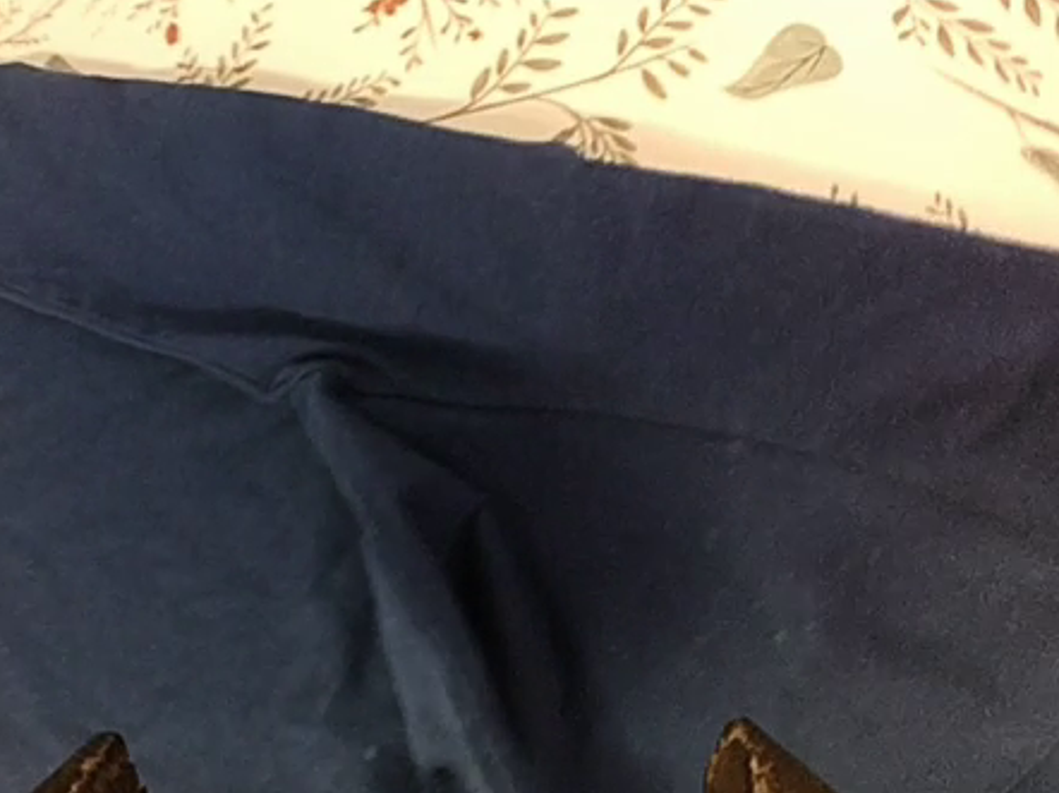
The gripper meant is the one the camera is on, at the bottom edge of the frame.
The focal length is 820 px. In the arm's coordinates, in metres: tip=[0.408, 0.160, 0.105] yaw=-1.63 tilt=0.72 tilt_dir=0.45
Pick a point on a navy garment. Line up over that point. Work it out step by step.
Navy garment: at (398, 470)
Spot straight below the gripper: (577, 648)
Error right in the picture ~ -0.041 m
Error up in the picture ~ 0.043 m
Picture right, in the arm's axes = (cos(yaw), sin(yaw)) = (cos(-1.63), sin(-1.63)) = (-0.059, -0.998)
Picture up, in the arm's axes = (-sin(yaw), cos(yaw)) = (0.998, -0.059)
Move = error right * picture right + error up * picture up = -0.041 * (-0.059, -0.998) + 0.043 * (0.998, -0.059) = (0.045, 0.038) m
Target = tip + move = (0.408, 0.160) + (0.045, 0.038) = (0.453, 0.198) m
Distance to move = sqrt(0.045**2 + 0.038**2) = 0.059 m
Lined up before the move (within 0.02 m)? 0.059 >= 0.02, so no
